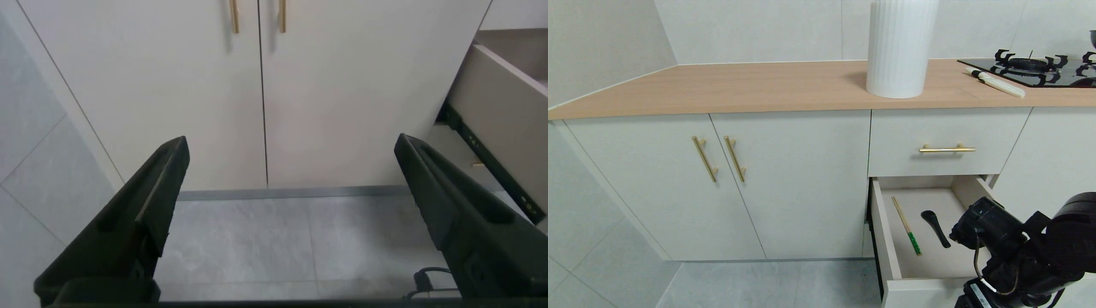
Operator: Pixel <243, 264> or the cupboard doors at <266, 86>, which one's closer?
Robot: cupboard doors at <266, 86>
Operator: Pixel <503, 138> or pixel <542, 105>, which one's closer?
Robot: pixel <542, 105>
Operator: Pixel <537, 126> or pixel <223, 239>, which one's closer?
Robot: pixel <537, 126>
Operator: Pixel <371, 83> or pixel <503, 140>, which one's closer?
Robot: pixel <503, 140>
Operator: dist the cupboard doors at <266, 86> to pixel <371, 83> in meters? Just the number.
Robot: 0.231
